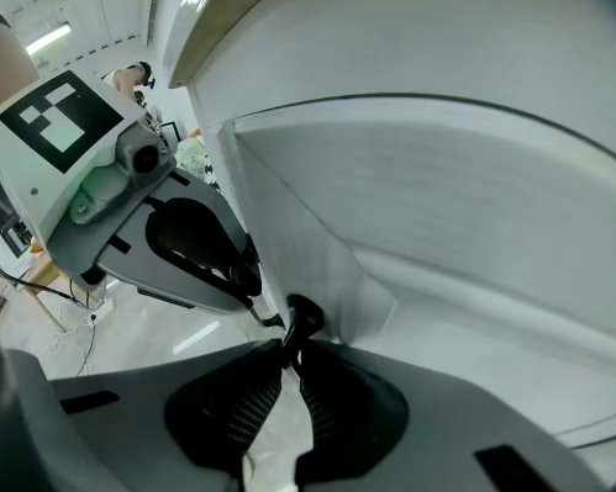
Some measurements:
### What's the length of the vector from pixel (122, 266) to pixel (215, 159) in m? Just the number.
0.306

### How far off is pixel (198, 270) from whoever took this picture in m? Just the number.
0.110

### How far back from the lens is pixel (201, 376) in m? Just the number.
0.058

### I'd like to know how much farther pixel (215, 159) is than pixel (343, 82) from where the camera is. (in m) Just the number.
0.228

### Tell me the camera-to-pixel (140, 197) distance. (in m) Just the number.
0.092

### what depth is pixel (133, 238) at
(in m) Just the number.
0.086

